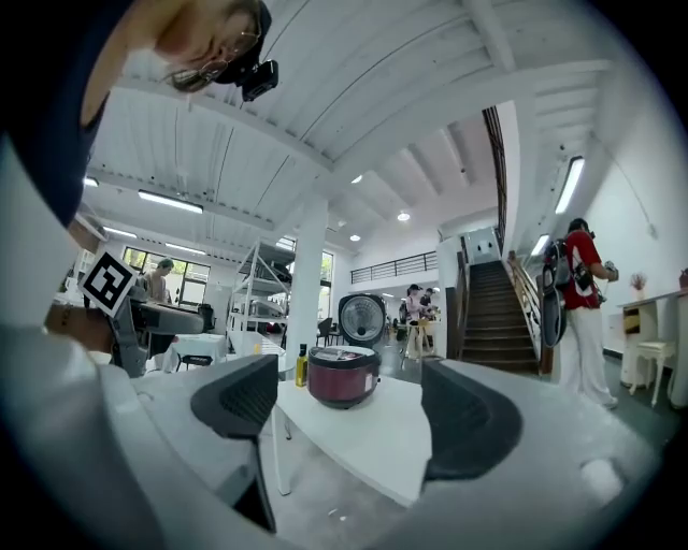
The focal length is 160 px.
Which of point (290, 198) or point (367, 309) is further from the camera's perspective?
point (290, 198)

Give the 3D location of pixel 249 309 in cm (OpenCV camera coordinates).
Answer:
(-127.7, 45.8, 192.4)

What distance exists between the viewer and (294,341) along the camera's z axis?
151.5 cm

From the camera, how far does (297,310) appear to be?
1.589m

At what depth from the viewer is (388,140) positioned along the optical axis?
4.027 feet

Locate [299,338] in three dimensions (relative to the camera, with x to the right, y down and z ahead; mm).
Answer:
(-477, 644, 1534)

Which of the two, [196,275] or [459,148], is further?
[196,275]

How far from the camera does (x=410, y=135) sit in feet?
3.714

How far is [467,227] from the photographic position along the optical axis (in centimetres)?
525.7

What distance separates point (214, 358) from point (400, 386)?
85.66 inches

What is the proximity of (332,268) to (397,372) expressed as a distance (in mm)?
6215

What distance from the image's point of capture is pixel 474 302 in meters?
3.189

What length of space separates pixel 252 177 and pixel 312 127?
1.164m

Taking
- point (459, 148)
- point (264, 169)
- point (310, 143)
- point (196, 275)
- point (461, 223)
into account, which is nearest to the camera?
point (310, 143)

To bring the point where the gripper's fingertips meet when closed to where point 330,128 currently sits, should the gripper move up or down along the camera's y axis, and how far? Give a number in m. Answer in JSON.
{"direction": "up", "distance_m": 1.562}

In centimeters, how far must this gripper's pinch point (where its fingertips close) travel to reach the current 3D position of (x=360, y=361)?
46.6

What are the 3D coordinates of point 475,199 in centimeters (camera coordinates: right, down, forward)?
(494.6, -292.2, 486.2)

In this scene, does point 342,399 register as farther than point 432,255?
No

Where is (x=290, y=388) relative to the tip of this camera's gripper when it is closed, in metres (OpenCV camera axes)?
(-0.248, 0.464, 0.521)

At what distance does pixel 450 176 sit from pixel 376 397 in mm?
7144

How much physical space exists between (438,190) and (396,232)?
2.618m

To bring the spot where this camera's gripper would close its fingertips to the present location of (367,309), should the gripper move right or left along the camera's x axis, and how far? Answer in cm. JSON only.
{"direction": "right", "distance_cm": 11.5}

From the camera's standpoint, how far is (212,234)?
134.79 inches

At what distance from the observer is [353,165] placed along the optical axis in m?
1.556

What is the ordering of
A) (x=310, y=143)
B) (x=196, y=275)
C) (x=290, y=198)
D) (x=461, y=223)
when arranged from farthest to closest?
(x=461, y=223) > (x=196, y=275) > (x=290, y=198) > (x=310, y=143)

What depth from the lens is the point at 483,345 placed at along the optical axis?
206.9 cm

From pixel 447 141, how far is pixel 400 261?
16.099 ft
